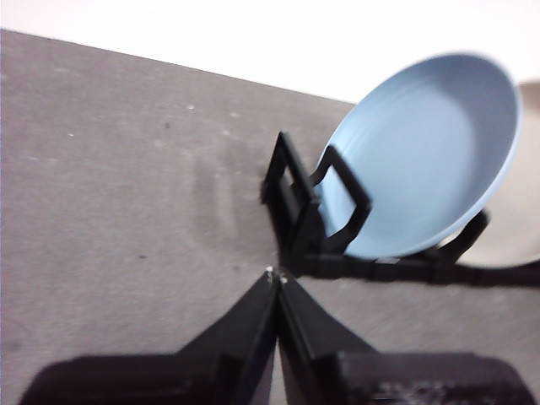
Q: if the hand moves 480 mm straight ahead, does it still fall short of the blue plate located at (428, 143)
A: No.
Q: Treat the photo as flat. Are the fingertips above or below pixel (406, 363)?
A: Above.
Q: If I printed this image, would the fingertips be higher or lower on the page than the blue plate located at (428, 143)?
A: Lower.
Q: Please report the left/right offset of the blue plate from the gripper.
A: Right by 140 mm.
